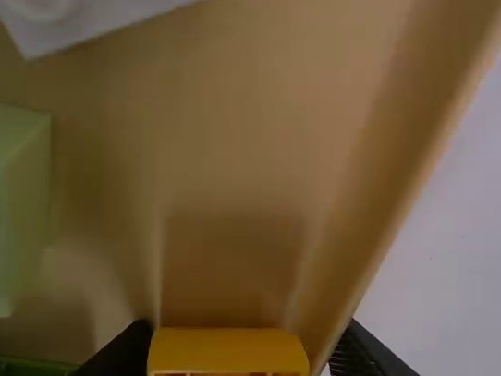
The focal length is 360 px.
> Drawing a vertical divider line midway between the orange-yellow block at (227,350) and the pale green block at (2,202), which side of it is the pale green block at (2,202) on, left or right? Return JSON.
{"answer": "left"}
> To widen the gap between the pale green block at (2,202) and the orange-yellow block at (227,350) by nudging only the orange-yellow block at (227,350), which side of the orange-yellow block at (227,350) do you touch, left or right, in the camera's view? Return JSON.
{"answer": "left"}
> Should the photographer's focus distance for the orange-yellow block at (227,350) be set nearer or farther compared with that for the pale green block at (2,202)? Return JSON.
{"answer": "farther"}
